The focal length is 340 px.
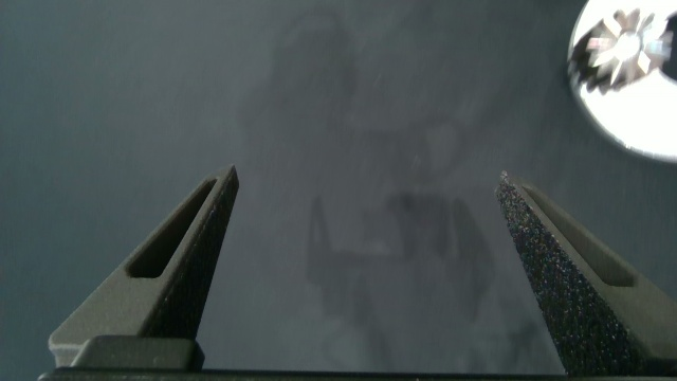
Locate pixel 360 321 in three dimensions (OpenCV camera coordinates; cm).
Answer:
(1.6, 9.6, 25.1)

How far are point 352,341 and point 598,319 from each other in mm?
201

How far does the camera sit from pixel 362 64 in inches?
9.80

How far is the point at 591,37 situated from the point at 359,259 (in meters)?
0.20

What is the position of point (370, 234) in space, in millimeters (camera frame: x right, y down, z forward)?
(24, 32, 250)

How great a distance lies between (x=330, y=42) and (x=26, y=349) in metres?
0.36

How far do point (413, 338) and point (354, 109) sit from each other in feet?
0.56

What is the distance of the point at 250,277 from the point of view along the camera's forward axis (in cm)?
26.3

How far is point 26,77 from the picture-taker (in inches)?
11.44

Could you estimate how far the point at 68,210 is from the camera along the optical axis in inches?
11.23

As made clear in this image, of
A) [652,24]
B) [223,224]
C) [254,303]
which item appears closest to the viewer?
[223,224]

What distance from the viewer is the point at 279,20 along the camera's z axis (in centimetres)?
25.8

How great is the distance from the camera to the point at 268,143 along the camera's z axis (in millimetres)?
260

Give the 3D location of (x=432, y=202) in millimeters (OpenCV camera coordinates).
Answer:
(66, 9, 243)

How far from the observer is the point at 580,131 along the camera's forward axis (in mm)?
228

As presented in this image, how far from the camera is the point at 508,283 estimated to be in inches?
9.29

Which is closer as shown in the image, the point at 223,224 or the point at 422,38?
the point at 223,224

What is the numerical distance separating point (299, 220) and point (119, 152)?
0.16 metres

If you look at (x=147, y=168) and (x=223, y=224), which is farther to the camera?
(x=147, y=168)

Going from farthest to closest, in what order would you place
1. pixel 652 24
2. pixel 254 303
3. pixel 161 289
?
pixel 254 303
pixel 652 24
pixel 161 289

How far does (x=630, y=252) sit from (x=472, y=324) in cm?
11.4

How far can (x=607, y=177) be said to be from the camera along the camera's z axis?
22.6 centimetres

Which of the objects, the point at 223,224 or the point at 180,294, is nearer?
the point at 180,294
